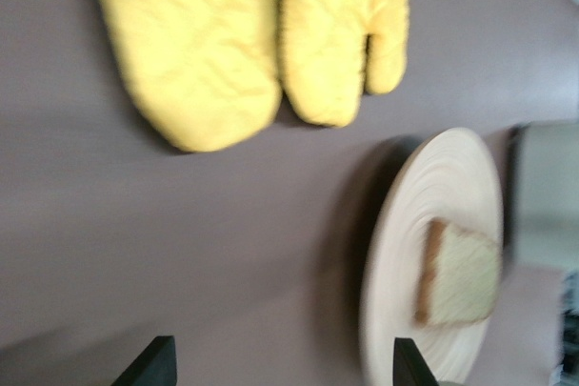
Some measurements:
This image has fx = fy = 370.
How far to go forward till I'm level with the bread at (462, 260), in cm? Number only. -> 22.7
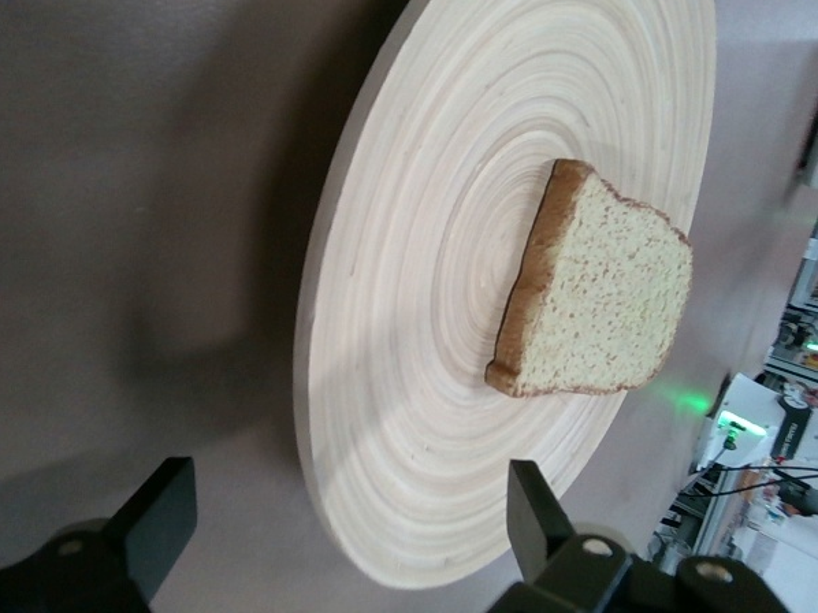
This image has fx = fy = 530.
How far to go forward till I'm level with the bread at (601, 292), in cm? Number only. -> 12.5
